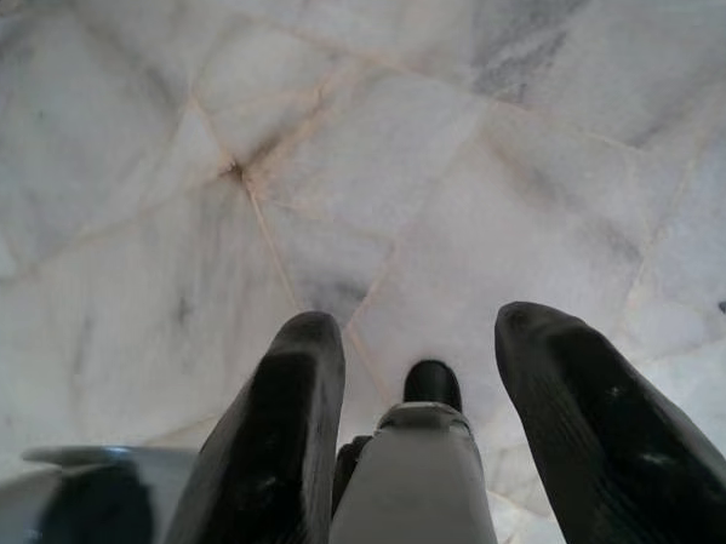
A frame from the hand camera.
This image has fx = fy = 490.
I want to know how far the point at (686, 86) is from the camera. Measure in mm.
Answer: Roughly 609 millimeters.
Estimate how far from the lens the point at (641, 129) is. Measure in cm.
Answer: Roughly 61 centimeters.
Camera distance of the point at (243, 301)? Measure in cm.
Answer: Roughly 70 centimeters.
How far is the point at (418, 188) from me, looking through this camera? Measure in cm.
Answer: Roughly 67 centimeters.
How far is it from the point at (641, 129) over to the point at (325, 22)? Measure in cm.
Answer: Roughly 47 centimeters.
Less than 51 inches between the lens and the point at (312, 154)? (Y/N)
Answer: Y.
